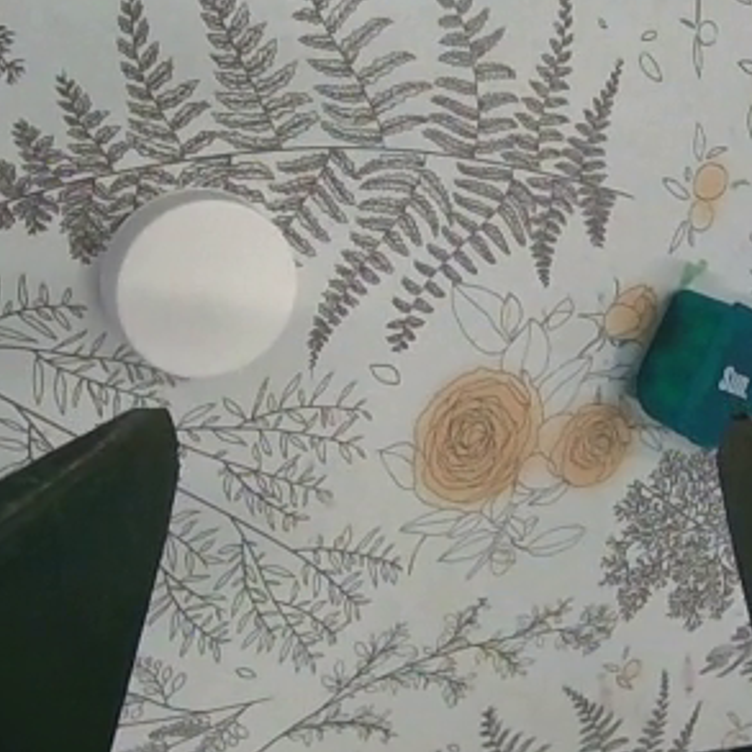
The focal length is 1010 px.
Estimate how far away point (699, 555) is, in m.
0.33
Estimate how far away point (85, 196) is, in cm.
20.1
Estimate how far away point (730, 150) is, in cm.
28.6
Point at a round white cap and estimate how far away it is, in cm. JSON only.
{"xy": [201, 281], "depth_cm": 20.9}
